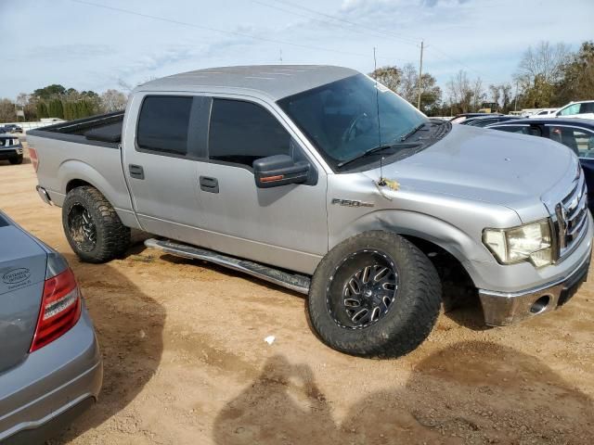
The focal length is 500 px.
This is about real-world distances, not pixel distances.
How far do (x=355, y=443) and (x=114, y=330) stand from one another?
7.50ft

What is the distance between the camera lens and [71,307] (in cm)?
245

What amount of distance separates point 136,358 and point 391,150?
7.81 feet

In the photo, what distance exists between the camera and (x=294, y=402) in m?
2.95

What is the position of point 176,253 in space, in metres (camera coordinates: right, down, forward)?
(-1.14, 0.30, 4.75)

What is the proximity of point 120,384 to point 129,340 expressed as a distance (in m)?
0.62

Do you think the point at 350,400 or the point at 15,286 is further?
the point at 350,400

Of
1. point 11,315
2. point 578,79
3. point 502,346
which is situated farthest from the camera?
point 578,79

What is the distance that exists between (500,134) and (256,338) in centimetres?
262

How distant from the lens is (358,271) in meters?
3.42

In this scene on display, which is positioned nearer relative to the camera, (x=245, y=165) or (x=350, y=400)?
(x=350, y=400)

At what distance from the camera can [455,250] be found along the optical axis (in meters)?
3.04

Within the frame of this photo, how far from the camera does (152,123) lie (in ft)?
15.3

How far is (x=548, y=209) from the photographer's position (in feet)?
9.59

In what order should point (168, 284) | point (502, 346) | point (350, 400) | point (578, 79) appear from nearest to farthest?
1. point (350, 400)
2. point (502, 346)
3. point (168, 284)
4. point (578, 79)

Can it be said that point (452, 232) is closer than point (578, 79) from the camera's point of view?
Yes

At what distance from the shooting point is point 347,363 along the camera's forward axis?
10.9 ft

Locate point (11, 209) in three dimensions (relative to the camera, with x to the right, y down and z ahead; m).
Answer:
(-5.37, -0.25, 9.41)

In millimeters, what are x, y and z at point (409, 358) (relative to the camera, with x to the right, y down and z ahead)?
(756, 912, 3352)

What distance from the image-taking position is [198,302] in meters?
4.43

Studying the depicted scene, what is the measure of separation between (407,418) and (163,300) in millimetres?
2576

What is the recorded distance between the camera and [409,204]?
316 cm

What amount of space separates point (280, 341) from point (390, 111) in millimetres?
2168
